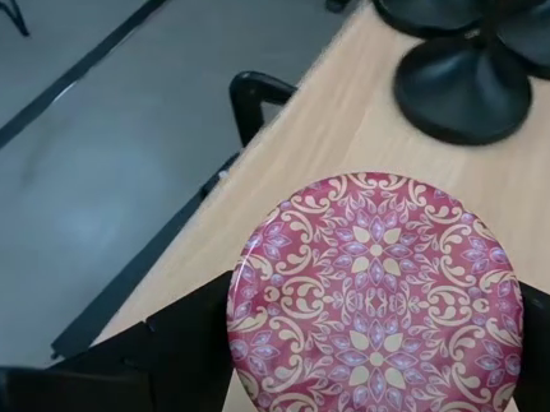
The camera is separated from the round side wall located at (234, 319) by 8.3 centimetres.
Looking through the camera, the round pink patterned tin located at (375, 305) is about 8.1 centimetres away.
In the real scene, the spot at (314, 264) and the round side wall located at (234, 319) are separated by 2.0 centimetres, point to point.
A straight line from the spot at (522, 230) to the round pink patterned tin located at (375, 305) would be 11.0 centimetres long.
